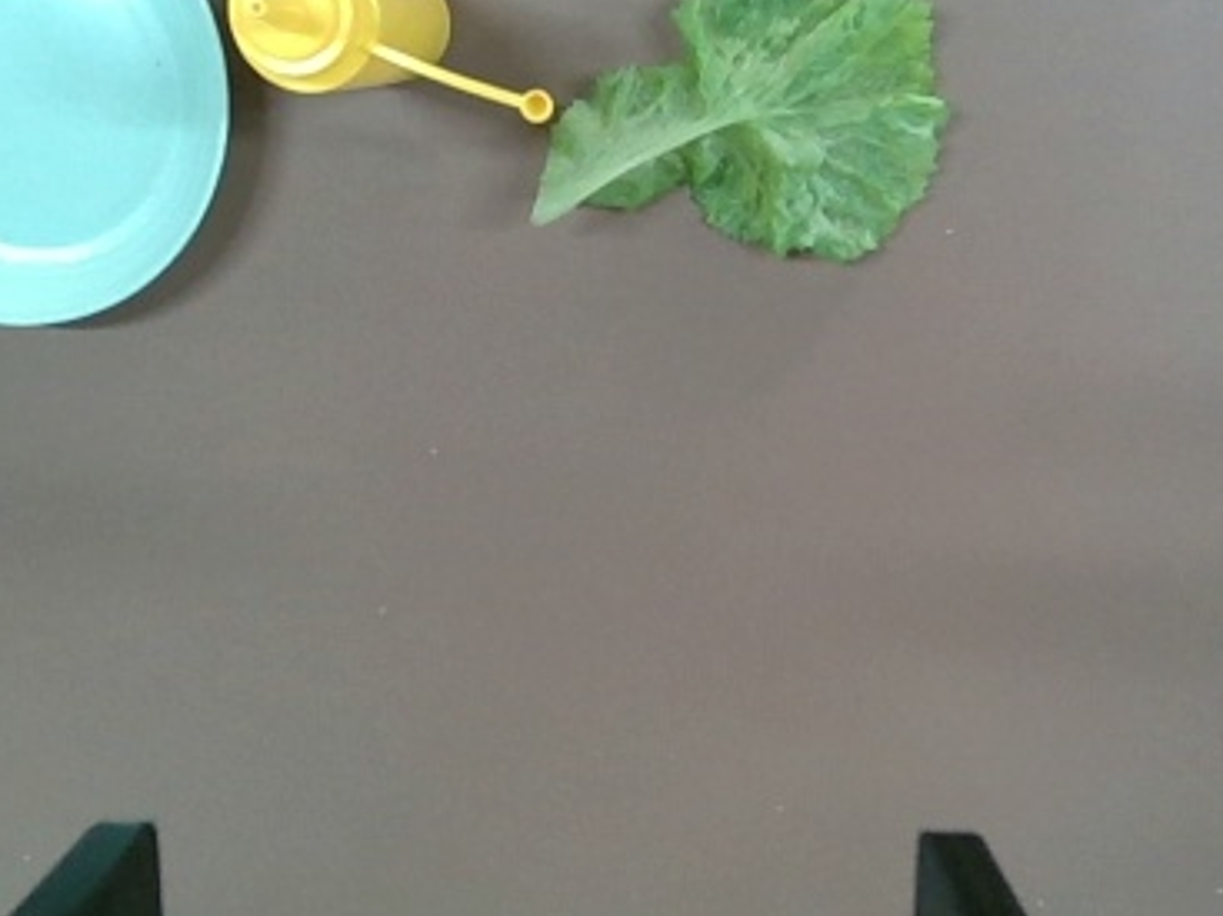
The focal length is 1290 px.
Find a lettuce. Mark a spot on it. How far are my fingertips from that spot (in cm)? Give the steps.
Where the fingertips would meet: pixel (549, 861), depth ~ 16.4 cm
Lettuce: pixel (768, 121), depth ~ 51.5 cm
Ahead = object depth - fingertip depth = 51.5 - 16.4 = 35.1 cm
Right of the fingertips ~ 6.4 cm
Down from the fingertips ~ -16.8 cm
Straight-line distance = sqrt(ahead**2 + right**2 + down**2) = sqrt(35.1**2 + 6.4**2 + (-16.8)**2) = 39.4 cm
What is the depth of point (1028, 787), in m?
0.61
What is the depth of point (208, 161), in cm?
53.0
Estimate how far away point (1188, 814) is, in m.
0.61
